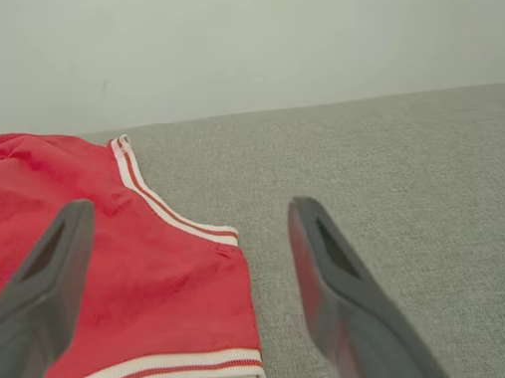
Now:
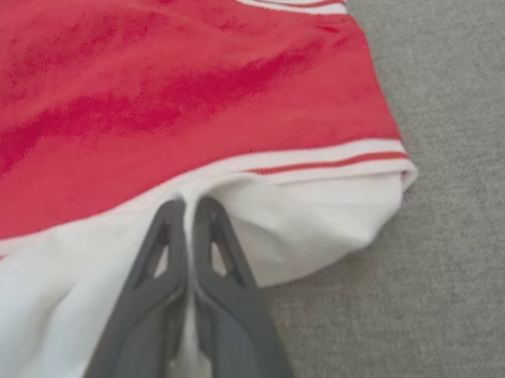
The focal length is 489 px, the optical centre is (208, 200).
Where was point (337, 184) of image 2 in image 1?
out of view
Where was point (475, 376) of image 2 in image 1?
out of view
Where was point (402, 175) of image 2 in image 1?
out of view
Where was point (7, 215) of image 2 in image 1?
out of view
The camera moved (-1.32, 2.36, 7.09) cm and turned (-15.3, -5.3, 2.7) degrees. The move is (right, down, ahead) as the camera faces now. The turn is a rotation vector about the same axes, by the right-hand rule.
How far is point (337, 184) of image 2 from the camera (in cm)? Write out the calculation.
In image 1: out of view, so can't triangulate
Depth ~ 13.8 cm
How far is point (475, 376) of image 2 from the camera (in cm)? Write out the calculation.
In image 1: out of view, so can't triangulate
Depth ~ 11.0 cm
